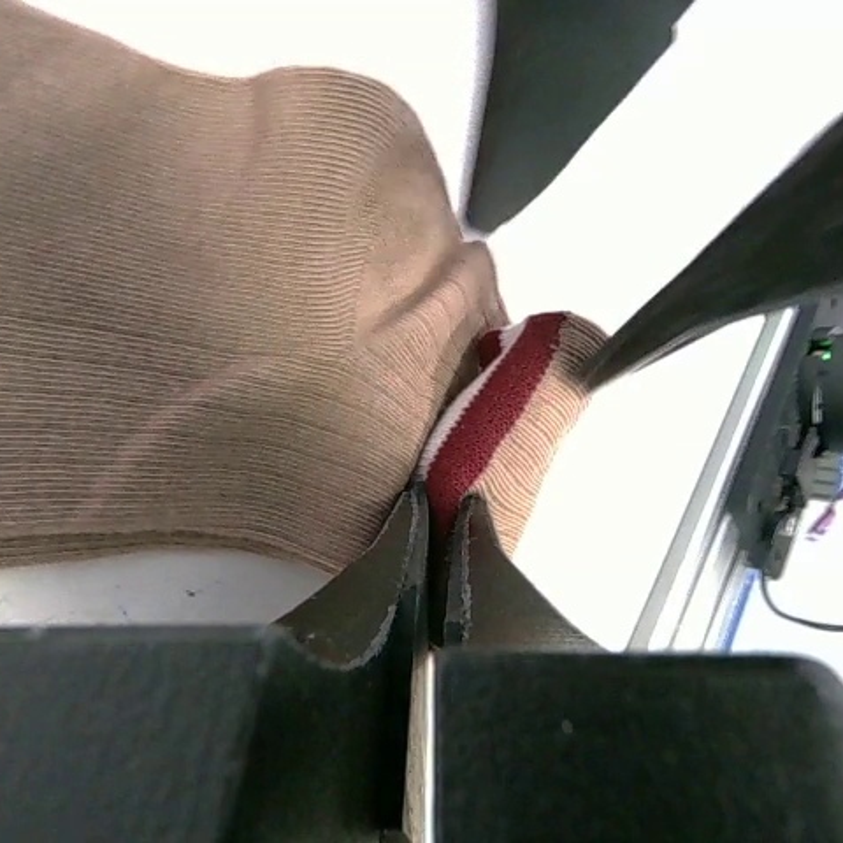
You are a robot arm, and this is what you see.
If a cloth were dragged sideways across the view toward the right, which would be the final one it met, the striped cuff or the tan sock at x=146, y=297?
a) the tan sock
b) the striped cuff

b

When passing the striped cuff over to the tan sock at x=146, y=297, does the object travel leftward in the photo?
a) yes
b) no

a

